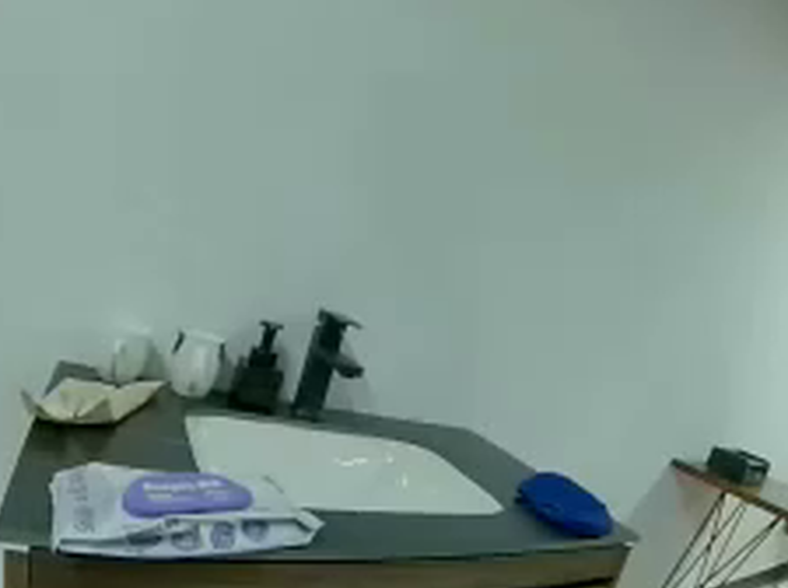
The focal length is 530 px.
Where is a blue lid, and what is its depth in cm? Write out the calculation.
Location: (558, 498)
Opposite edges: (528, 479), (605, 534)
Apparent size = sqrt((605 - 528)^2 + (534 - 479)^2) = 95 px
Actual size: about 13.8 cm
Depth = focal length * actual size / apparent size = 530 * 13.8 / 95 = 77.0 cm
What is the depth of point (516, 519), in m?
0.707
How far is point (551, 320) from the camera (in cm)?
120.4
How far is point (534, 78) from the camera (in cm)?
102.9
